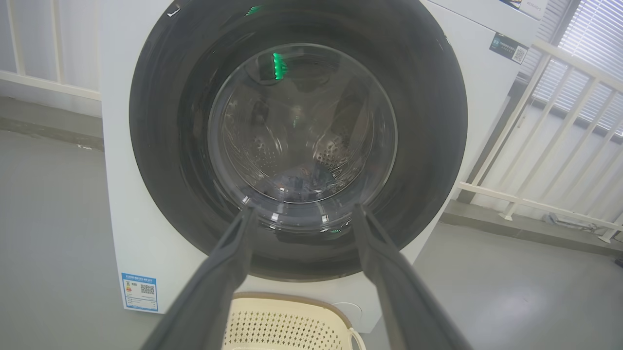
the spot at column 539, row 305 z distance from camera:
83.0cm
range to the spot at column 252, row 18:
26.6cm
the spot at column 425, row 162 camera range:
35.0cm
the spot at column 258, row 100 z-depth:
34.0cm
